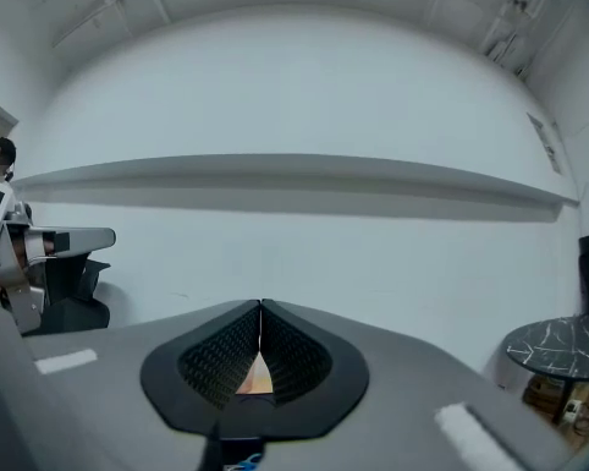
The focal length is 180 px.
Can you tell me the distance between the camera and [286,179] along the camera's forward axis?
2.393 ft

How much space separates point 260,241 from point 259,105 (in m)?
0.528

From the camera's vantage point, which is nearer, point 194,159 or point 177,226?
point 194,159

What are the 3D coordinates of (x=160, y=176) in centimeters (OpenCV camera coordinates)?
(-62.7, -26.9, 69.9)

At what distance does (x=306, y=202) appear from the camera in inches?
28.38

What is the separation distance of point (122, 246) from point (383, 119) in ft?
4.094

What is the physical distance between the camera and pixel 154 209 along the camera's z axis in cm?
67.5

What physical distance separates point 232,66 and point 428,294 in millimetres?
1342

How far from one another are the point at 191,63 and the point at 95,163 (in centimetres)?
74.3

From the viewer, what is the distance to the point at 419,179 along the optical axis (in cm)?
71.4

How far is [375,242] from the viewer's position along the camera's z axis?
71.1 cm

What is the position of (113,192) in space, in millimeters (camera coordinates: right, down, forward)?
(-945, -202, 671)

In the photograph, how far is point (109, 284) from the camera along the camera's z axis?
0.598 m

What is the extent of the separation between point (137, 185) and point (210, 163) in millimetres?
466

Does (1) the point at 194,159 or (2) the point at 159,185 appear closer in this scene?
(1) the point at 194,159

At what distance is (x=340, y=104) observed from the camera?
0.615m

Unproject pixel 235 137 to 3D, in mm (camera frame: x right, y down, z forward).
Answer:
(-201, -342, 565)

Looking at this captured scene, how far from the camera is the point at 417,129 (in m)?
0.618

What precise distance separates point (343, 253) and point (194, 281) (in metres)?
0.576

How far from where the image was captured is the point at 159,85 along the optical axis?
612mm

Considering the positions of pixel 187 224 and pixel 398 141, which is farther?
pixel 187 224
